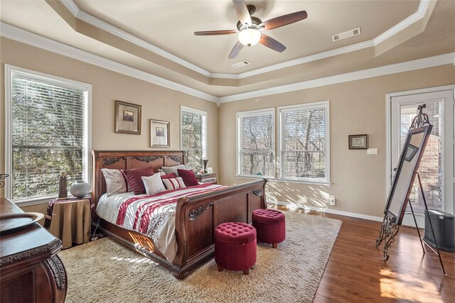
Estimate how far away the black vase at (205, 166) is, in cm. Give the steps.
Edge pixels: (205, 158), (205, 172)
Real size ≈ 35.5 cm
Apparent size = 172 − 158 = 14 px
Focal length ≈ 210 px
Depth = focal length × real size ÷ apparent size = 210 × 35.5 ÷ 14 = 532.5 cm
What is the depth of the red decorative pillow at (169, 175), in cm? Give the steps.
Edge pixels: (161, 177), (177, 175)
Real size ≈ 30.2 cm
Apparent size = √((177 − 161)² + (177 − 175)²) = 16 px
Depth = focal length × real size ÷ apparent size = 210 × 30.2 ÷ 16 = 396.4 cm
